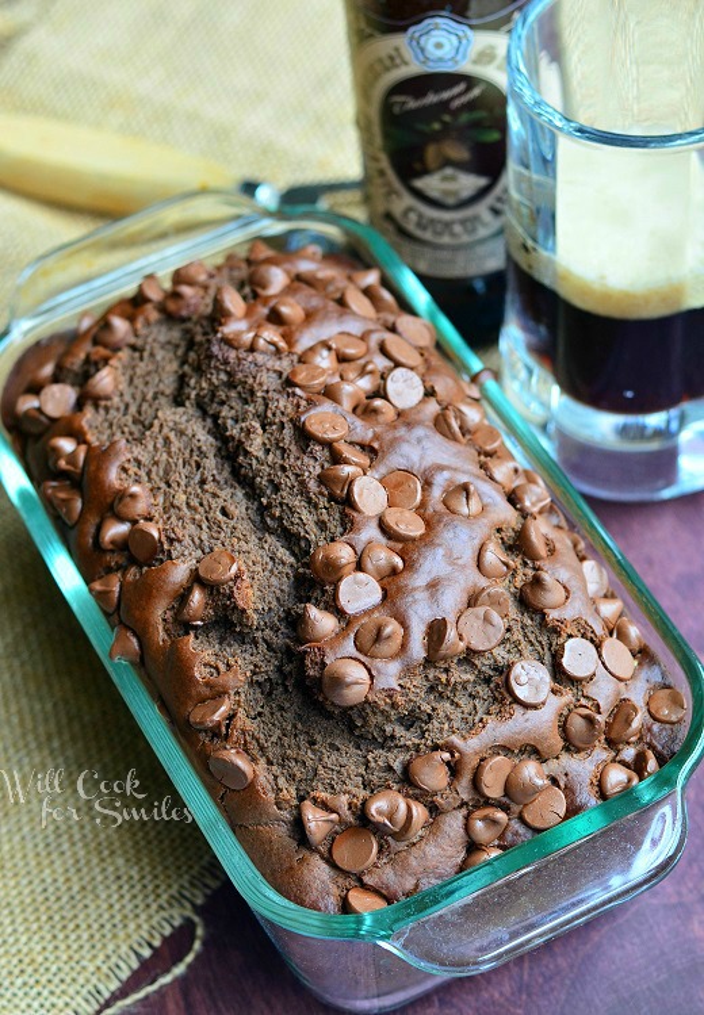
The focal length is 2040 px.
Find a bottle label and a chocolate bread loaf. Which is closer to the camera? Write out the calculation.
Bottle label: at (436, 142), depth: about 69.1 cm
Chocolate bread loaf: at (339, 577), depth: about 57.6 cm
Comparison: 57.6 < 69.1
Closer to the camera: chocolate bread loaf
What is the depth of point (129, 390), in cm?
64.6
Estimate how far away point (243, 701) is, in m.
0.583
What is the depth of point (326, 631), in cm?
56.9
